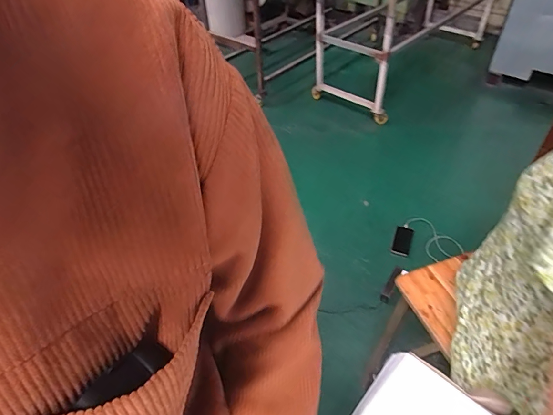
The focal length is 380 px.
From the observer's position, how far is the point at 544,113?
2295 mm

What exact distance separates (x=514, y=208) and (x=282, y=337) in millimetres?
380

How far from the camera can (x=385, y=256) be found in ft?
5.426

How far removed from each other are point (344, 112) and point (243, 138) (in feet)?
8.315

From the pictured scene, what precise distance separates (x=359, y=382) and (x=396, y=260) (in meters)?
0.592

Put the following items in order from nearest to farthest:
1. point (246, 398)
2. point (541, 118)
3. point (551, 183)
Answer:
1. point (246, 398)
2. point (551, 183)
3. point (541, 118)

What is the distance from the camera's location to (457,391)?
50.8cm

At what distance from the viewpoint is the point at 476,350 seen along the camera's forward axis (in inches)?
23.60

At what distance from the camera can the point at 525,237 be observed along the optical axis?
472 mm

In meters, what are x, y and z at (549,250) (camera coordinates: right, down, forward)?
(0.274, 0.043, 0.379)

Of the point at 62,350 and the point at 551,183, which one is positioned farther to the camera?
the point at 551,183

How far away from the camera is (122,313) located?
190 millimetres

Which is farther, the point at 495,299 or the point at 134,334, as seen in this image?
the point at 495,299

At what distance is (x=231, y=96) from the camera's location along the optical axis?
0.199m

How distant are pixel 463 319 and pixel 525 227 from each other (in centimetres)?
23.1

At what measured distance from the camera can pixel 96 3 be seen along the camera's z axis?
15.1cm

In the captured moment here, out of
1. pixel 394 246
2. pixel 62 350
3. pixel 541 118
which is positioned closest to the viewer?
pixel 62 350

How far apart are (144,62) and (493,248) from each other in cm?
61.8

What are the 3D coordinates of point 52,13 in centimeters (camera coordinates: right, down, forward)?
(-8.5, -7.4, 14.4)

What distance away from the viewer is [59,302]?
165 mm

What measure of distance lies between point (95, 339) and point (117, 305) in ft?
0.059

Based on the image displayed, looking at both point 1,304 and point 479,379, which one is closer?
point 1,304

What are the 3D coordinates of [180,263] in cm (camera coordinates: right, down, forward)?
(-4.7, 2.7, 18.4)
